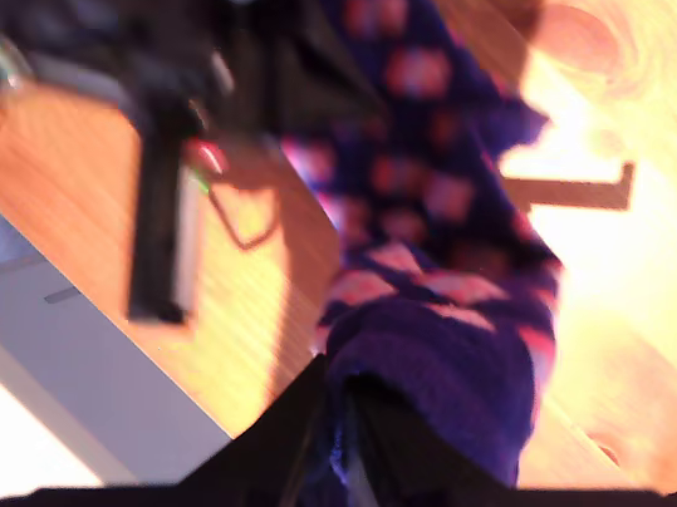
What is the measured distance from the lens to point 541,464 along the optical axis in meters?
0.262

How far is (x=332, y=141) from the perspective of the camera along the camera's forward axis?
223mm

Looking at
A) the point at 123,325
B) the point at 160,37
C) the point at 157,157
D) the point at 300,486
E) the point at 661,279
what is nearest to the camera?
the point at 300,486

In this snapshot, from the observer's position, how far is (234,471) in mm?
82

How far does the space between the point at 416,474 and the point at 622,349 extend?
194 mm

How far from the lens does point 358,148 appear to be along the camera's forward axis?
0.221 metres

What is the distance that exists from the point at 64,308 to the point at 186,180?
0.804 feet

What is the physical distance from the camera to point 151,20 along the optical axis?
129 mm

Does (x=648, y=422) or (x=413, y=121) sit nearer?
(x=413, y=121)

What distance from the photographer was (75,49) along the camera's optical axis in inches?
4.92

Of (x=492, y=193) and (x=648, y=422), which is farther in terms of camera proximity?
(x=648, y=422)

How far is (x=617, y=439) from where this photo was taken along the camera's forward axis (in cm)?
25.2

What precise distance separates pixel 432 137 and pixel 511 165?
0.039 metres

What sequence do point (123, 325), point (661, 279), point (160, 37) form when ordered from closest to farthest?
point (160, 37) < point (661, 279) < point (123, 325)

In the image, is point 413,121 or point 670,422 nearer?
point 413,121

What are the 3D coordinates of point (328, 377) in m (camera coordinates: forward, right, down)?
(0.115, -0.002, 0.025)

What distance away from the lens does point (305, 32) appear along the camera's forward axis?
0.556ft

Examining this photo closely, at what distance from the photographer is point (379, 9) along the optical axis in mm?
209

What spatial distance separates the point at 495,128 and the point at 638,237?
0.074 m

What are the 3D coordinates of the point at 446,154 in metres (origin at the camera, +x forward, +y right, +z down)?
(0.214, 0.040, -0.037)

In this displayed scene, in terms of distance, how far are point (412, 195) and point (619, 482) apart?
0.525 feet

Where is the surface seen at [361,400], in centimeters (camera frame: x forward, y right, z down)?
(10.5, 0.4, 2.7)

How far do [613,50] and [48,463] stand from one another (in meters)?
0.336
